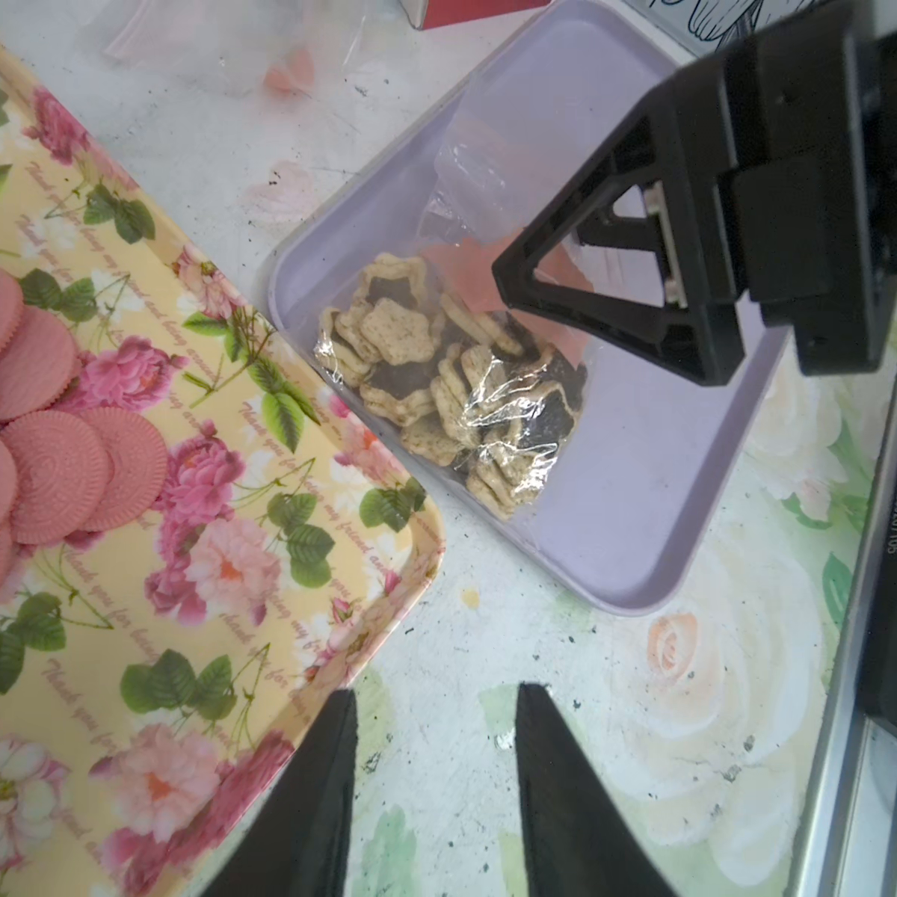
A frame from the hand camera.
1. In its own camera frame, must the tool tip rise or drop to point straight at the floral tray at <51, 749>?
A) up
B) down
B
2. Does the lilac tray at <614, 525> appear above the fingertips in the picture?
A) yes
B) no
A
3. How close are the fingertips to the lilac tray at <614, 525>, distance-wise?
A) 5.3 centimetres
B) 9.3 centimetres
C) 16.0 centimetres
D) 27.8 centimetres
C
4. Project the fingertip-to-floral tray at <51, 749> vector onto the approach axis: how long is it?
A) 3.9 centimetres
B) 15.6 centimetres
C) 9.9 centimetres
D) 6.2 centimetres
A
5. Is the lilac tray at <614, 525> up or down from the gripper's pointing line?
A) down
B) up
A
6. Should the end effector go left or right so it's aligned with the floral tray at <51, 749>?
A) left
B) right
A
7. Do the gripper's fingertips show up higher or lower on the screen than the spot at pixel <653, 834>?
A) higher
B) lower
A
